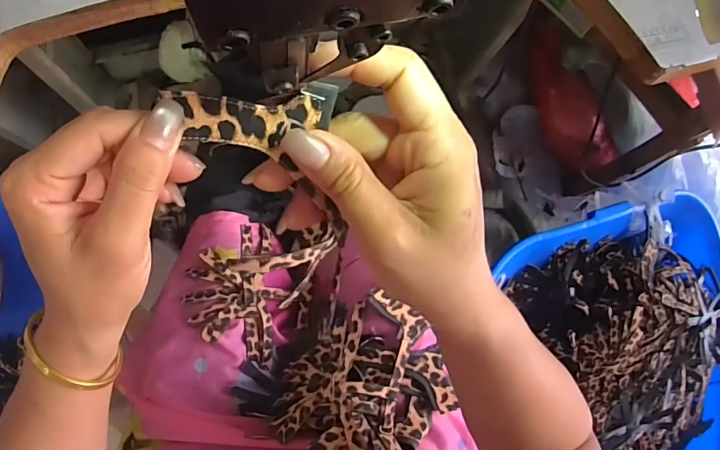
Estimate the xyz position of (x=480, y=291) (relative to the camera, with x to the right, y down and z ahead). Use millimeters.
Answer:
(55, 31, 218)

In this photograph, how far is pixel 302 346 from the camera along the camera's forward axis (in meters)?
0.501

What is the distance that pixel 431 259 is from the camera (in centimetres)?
19.7

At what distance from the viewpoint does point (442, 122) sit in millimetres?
189

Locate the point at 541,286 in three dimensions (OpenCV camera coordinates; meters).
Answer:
(0.277, 0.100, 0.705)

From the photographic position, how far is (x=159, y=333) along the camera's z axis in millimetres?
486

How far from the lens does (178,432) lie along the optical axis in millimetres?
430

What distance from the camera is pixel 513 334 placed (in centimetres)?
24.5

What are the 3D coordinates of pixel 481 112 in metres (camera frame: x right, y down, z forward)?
(0.273, -0.229, 1.033)

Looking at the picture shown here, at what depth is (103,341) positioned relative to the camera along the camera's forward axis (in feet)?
0.640

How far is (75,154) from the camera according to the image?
161 mm

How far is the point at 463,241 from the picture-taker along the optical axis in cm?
19.8
